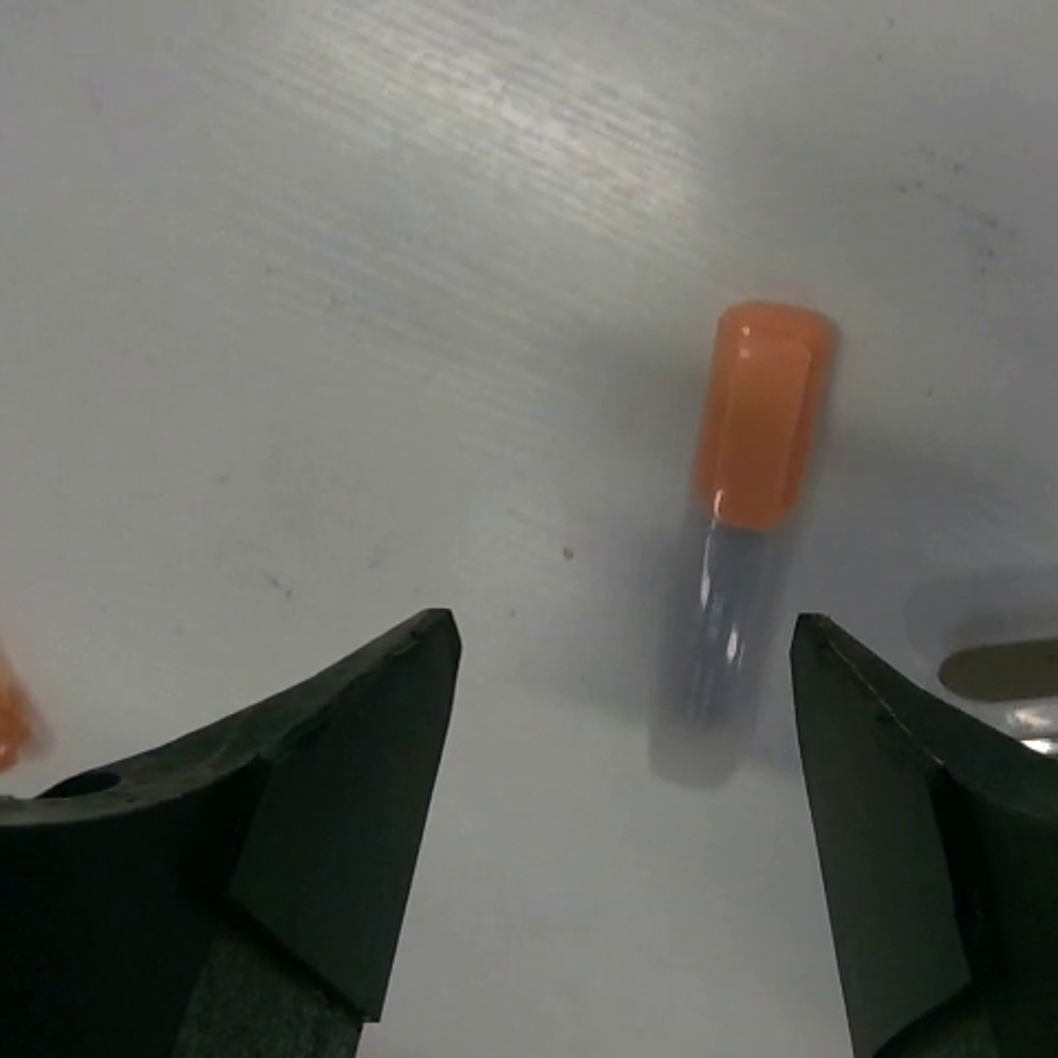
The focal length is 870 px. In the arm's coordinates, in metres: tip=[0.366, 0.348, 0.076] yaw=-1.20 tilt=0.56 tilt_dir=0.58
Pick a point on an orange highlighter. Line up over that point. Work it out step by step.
Orange highlighter: pixel (770, 373)
Spot straight below the gripper: (663, 525)
Offset right in the image ≈ 0.023 m
Offset up in the image ≈ 0.038 m
Image right, in the arm's axes = (cos(yaw), sin(yaw)) = (cos(-1.20), sin(-1.20)) = (0.362, -0.932)
Image up, in the arm's axes = (-sin(yaw), cos(yaw)) = (0.932, 0.362)
Move = offset right * image right + offset up * image up = 0.023 * (0.362, -0.932) + 0.038 * (0.932, 0.362) = (0.044, -0.008) m
Target = tip + move = (0.366, 0.348) + (0.044, -0.008) = (0.410, 0.340) m
Distance to move = sqrt(0.044^2 + (-0.008)^2) = 0.045 m
Lined up already (within 0.02 m)? 0.045 >= 0.02, so no
